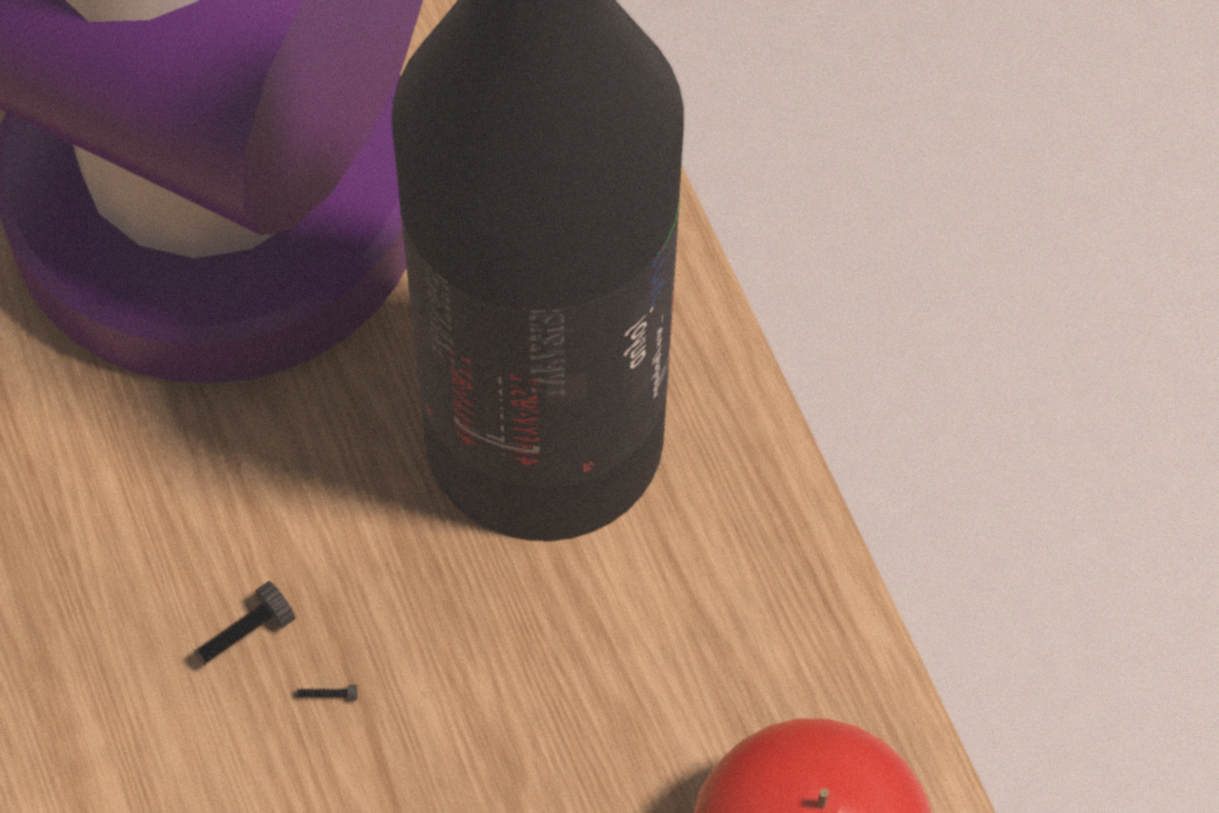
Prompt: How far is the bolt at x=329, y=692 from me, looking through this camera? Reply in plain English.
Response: About 86.2 cm.

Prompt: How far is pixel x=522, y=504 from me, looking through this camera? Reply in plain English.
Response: About 86.5 cm.

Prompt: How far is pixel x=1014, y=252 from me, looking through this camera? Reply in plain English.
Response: About 191.9 cm.

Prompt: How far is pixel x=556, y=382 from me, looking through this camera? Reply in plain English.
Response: About 79.2 cm.

